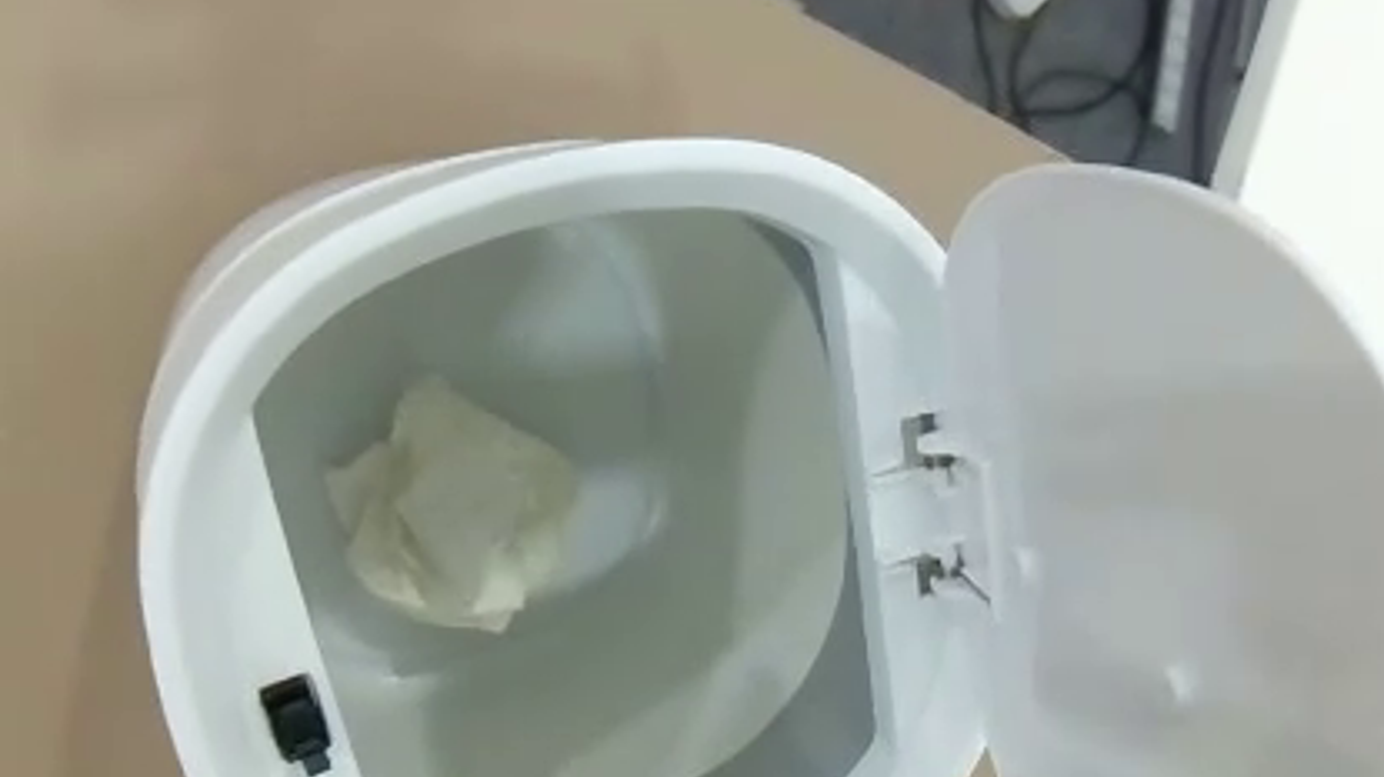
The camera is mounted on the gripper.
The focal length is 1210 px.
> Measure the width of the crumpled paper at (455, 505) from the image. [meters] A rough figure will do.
About 0.05 meters
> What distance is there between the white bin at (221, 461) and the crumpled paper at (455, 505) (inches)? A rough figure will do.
About 5 inches
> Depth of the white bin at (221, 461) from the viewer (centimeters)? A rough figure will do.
About 14 centimeters
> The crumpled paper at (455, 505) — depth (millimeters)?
About 269 millimeters
